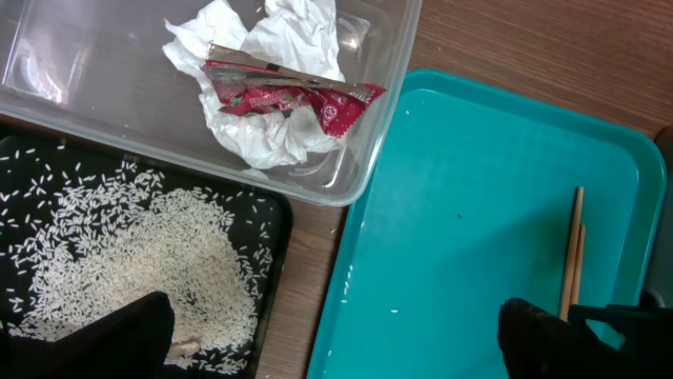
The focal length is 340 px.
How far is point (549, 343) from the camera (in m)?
0.074
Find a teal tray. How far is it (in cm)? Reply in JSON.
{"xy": [459, 221], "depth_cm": 33.0}
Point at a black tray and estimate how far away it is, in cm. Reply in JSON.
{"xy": [99, 158], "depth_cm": 29.4}
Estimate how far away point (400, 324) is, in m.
0.325
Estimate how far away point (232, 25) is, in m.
0.276
